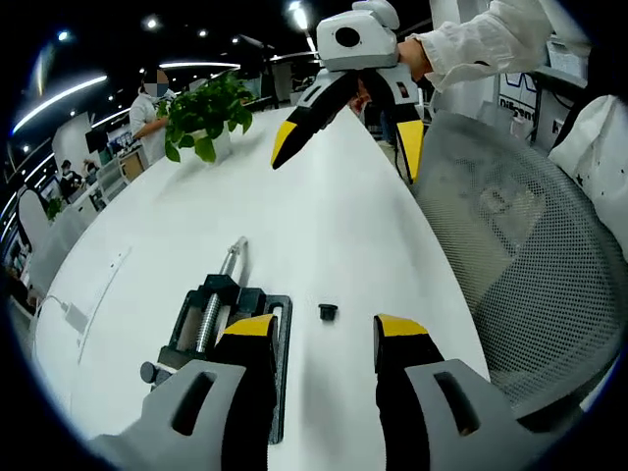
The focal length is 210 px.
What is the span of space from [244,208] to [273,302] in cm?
21.5

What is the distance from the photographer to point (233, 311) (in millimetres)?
173

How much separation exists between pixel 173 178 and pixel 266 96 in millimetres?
1438

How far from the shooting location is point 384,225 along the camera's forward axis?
11.20 inches

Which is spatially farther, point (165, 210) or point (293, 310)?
point (165, 210)

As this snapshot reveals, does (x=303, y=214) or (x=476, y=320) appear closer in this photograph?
(x=476, y=320)

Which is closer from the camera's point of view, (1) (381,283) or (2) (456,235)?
(1) (381,283)

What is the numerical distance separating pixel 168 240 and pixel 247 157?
375 mm

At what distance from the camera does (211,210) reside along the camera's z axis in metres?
0.368

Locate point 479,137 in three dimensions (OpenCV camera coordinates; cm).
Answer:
(23.1, -13.4, 21.5)

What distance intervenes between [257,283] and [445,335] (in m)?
0.211

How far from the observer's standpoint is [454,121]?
10.05 inches

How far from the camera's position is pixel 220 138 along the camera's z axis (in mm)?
563

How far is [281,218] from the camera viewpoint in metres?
0.320

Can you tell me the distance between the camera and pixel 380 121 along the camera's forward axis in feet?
8.349

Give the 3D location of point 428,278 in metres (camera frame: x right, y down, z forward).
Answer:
(0.120, 0.055, 0.207)

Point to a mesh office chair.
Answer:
[520,255]

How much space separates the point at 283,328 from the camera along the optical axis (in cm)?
17.7
